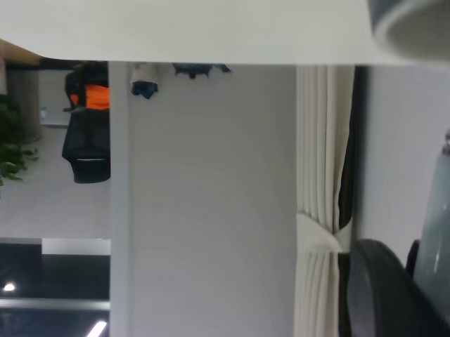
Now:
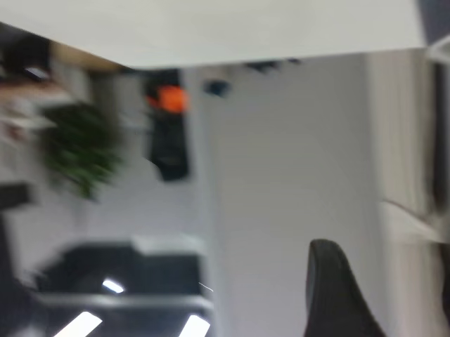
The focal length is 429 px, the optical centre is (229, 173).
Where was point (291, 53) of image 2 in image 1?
[220, 60]
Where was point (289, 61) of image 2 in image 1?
[218, 71]
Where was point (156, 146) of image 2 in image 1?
[74, 145]
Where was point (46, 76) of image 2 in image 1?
out of view
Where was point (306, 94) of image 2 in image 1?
[233, 105]
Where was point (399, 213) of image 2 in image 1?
[313, 227]
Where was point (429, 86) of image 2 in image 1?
[347, 109]
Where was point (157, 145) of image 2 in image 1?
[76, 144]
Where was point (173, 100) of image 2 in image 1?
[96, 98]
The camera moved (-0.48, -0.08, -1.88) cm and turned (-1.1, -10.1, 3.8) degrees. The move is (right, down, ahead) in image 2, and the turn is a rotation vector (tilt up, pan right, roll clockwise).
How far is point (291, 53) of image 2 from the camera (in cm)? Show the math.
Match in image 1: (220, 60)
Lens distortion: small
With the camera's turn undone = (220, 60) rotated by (1.1, 10.1, -3.8) degrees = (288, 48)
Shift in y = 48 - 53 = -5 px, too small to triangulate
Depth by eye: about 60.7 cm
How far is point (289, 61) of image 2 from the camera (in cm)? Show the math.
Match in image 1: (218, 71)
Lens distortion: small
With the camera's turn undone = (218, 71) rotated by (1.1, 10.1, -3.8) degrees = (287, 60)
Shift in x = 287 - 289 = -2 px, too small to triangulate
Depth by eye: about 149.6 cm
